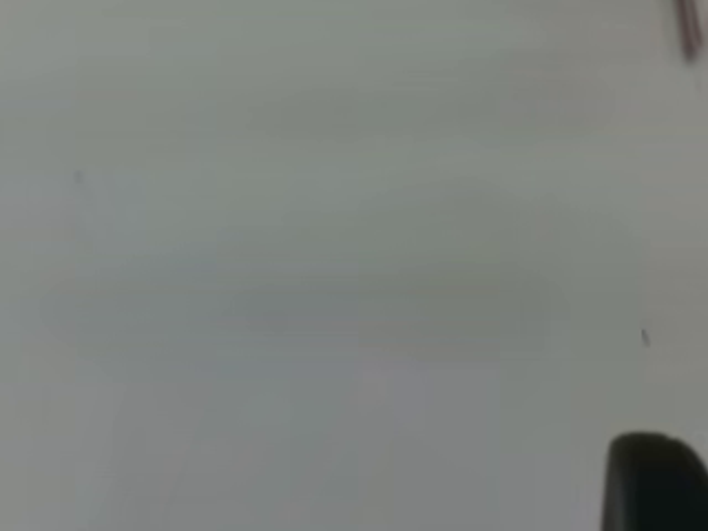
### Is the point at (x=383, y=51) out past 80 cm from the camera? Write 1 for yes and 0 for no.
0

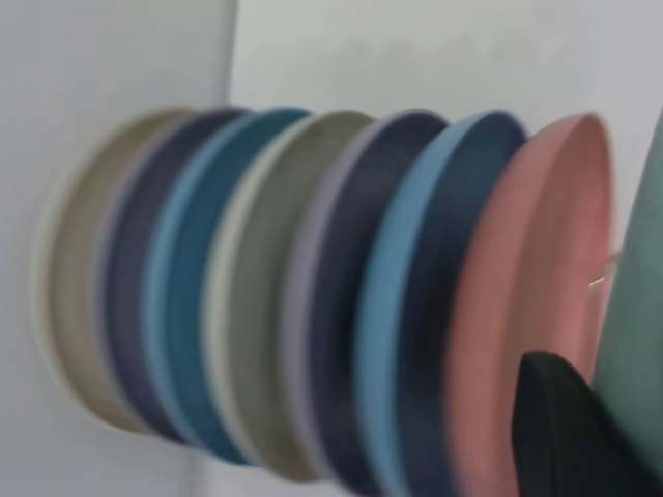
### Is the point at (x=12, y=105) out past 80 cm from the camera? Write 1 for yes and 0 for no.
0

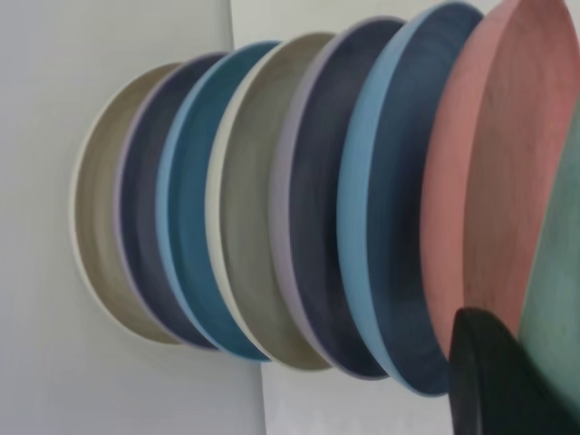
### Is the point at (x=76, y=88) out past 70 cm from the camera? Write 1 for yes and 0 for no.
0

